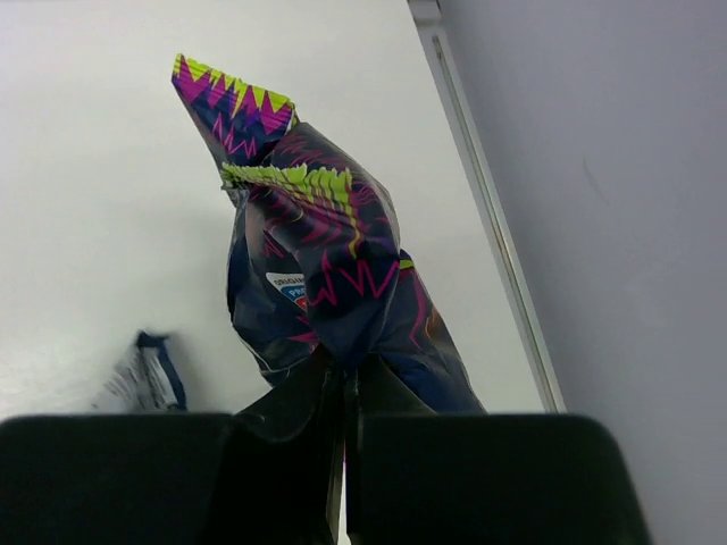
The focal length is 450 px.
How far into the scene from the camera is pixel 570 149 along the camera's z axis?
0.359 m

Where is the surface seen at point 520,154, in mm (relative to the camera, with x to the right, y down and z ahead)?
(141, -110, 406)

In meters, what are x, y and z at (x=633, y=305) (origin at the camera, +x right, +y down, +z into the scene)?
(0.210, 0.024, 0.350)

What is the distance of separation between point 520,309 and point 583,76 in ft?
0.656

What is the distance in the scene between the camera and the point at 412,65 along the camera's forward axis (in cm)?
41.8

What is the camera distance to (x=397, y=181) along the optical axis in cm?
38.7

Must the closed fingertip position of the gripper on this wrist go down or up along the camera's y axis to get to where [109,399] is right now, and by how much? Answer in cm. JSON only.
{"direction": "down", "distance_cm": 5.9}

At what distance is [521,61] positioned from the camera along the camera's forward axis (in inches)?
14.83

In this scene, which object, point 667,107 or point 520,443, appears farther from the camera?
point 667,107

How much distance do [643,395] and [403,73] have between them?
34.8 cm

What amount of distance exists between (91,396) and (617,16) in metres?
0.424

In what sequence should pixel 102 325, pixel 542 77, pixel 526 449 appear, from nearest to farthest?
1. pixel 526 449
2. pixel 102 325
3. pixel 542 77

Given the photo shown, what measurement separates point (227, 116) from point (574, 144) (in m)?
0.313

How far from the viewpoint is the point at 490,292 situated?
40.2cm

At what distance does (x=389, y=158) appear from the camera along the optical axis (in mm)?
389

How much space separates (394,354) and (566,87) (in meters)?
0.324

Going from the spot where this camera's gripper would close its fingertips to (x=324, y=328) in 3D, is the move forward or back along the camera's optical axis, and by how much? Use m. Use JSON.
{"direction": "back", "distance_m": 0.044}

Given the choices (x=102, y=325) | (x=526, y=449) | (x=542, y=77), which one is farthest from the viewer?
(x=542, y=77)

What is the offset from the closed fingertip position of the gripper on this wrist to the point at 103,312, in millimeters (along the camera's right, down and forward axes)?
(-165, 5, 140)

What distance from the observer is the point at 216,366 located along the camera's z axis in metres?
0.308

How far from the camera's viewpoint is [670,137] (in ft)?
0.957

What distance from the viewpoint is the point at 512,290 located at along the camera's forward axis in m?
0.417

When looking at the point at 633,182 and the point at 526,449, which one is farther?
the point at 633,182

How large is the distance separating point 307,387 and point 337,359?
1.5 cm

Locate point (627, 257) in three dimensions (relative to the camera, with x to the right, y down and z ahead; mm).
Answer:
(201, -14, 342)

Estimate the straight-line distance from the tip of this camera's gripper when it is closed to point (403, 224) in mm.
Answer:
243
